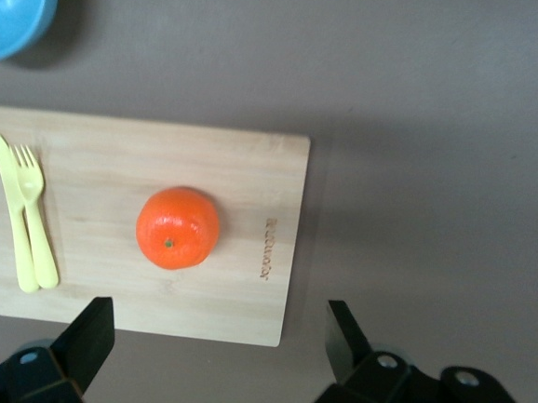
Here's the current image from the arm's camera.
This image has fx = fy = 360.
To point right at the orange, the image-frame shift for the gripper is up.
In the photo, the orange is found to the left of the gripper.
From where the picture was taken, the orange is about 309 millimeters away.
